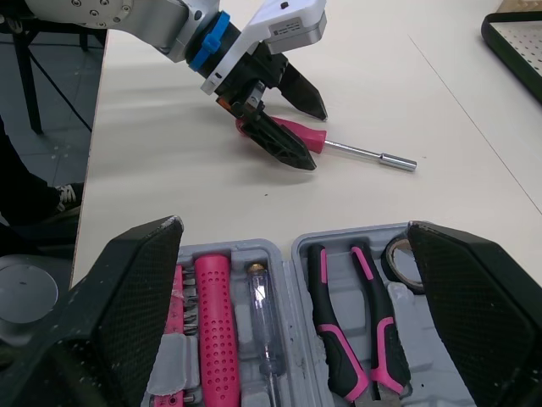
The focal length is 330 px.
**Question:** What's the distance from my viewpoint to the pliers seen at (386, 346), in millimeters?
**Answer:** 198

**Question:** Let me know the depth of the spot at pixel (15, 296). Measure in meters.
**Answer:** 0.279

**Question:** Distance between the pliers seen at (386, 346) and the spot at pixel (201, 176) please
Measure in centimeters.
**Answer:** 19.4

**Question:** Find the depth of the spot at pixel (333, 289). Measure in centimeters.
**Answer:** 23.0

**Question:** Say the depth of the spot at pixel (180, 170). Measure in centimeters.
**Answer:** 29.3

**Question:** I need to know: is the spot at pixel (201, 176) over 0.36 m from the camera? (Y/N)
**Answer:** N

